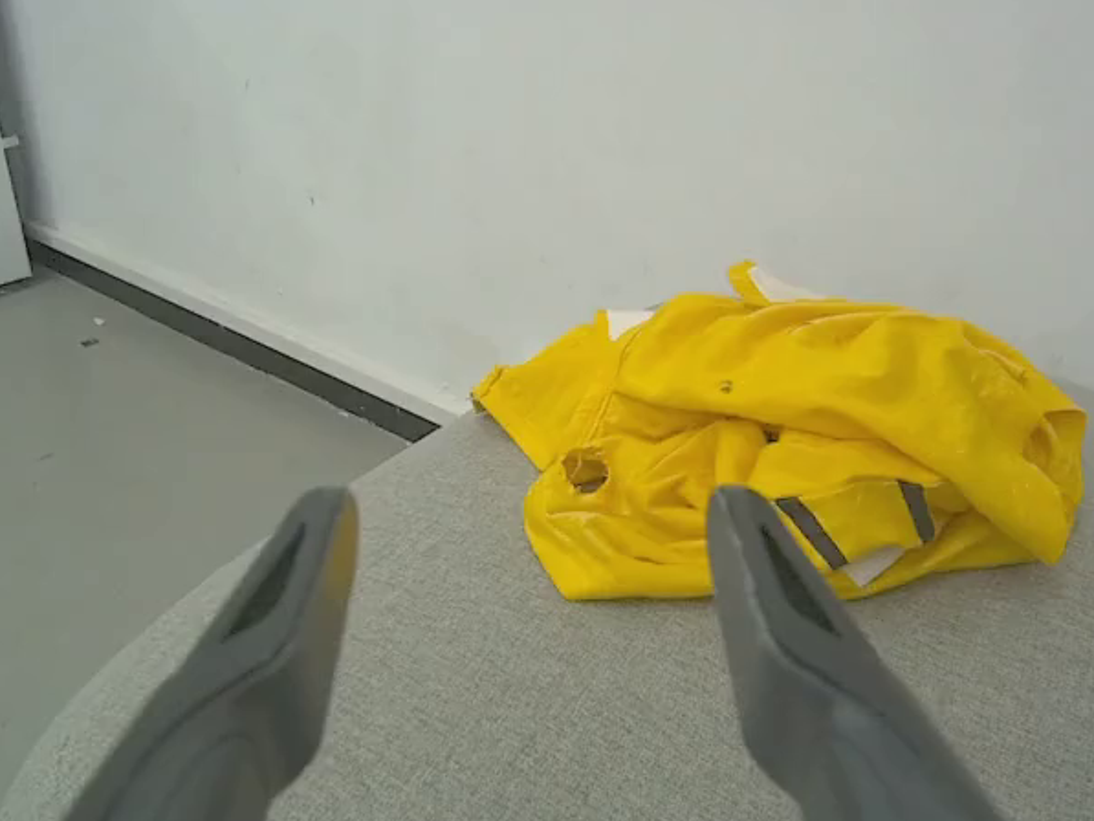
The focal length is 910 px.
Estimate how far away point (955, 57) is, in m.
0.59
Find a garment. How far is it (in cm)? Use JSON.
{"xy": [849, 405], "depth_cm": 29.8}
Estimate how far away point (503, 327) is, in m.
0.92
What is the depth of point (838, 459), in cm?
29.1
